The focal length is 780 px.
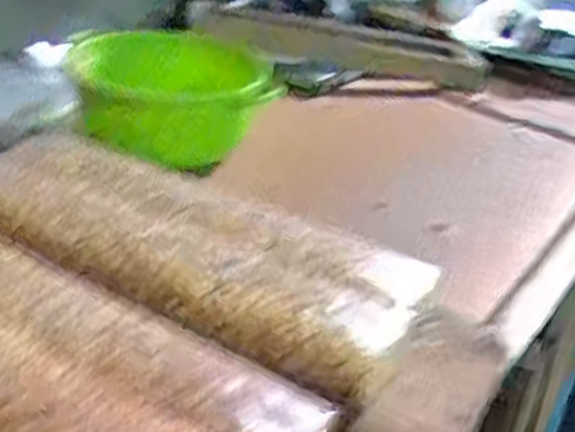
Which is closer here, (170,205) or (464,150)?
(170,205)

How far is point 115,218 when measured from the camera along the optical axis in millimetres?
562

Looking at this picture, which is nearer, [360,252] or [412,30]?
[360,252]

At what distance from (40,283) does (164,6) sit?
0.86 meters

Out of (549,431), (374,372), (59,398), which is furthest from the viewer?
(549,431)

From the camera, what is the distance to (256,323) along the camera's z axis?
19.36 inches

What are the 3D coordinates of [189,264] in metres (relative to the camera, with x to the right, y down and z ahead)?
(-0.066, 0.033, 0.527)

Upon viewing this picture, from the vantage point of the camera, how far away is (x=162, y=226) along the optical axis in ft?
1.82

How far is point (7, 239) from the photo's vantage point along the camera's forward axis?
540 mm

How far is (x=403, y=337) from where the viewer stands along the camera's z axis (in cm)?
48.1

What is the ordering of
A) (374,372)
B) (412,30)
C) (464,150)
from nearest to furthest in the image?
1. (374,372)
2. (464,150)
3. (412,30)

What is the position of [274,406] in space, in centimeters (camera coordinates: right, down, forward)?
(-0.7, 10.3, 42.3)

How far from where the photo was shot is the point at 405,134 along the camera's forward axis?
109.4 centimetres

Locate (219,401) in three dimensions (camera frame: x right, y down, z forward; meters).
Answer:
(-0.036, 0.099, 0.419)

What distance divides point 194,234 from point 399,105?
1.961 feet

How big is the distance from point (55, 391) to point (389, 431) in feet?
0.62

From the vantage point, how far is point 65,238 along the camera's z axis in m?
0.55

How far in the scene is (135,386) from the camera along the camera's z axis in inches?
16.57

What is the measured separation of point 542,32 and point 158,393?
0.83m

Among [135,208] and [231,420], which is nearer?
[231,420]

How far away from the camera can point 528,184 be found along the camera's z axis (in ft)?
3.50

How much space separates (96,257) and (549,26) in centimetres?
76.0

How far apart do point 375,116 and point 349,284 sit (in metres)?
0.62
